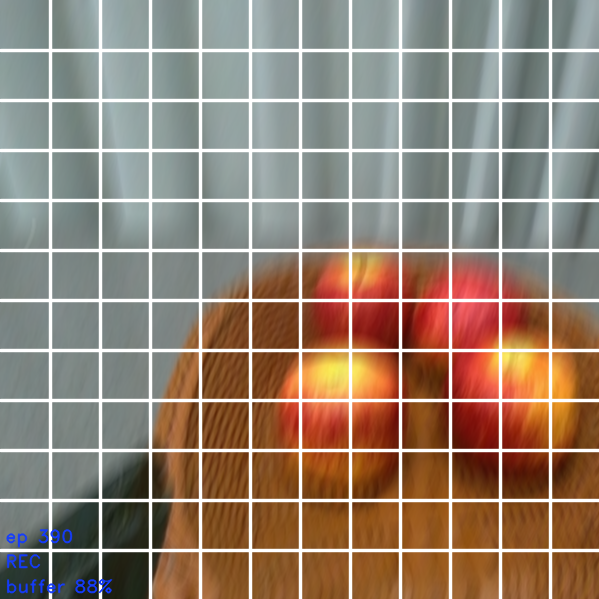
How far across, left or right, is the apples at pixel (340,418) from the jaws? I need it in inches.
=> 0.3 inches left.
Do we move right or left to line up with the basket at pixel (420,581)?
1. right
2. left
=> 1
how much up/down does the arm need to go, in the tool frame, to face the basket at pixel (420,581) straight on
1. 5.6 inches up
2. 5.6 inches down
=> 2
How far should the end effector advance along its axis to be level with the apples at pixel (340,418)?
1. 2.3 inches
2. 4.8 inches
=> 2
